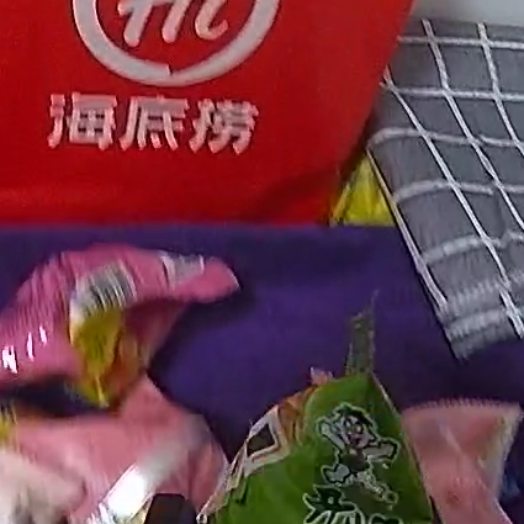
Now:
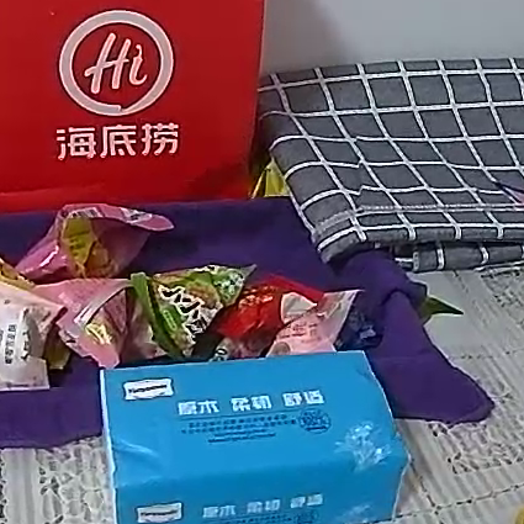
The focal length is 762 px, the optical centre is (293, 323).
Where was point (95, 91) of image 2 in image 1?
[131, 40]
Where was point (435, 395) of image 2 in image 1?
out of view
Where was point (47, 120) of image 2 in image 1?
[37, 76]
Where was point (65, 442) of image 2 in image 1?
out of view
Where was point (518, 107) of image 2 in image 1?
out of view
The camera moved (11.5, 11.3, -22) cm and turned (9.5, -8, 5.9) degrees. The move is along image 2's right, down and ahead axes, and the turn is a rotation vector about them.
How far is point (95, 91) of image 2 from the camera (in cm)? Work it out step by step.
Match in image 1: (131, 40)
Lens distortion: too large to triangulate
Depth by eye ≈ 53.7 cm
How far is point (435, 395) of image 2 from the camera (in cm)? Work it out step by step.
Match in image 1: out of view, so can't triangulate
Depth by eye ≈ 48.9 cm
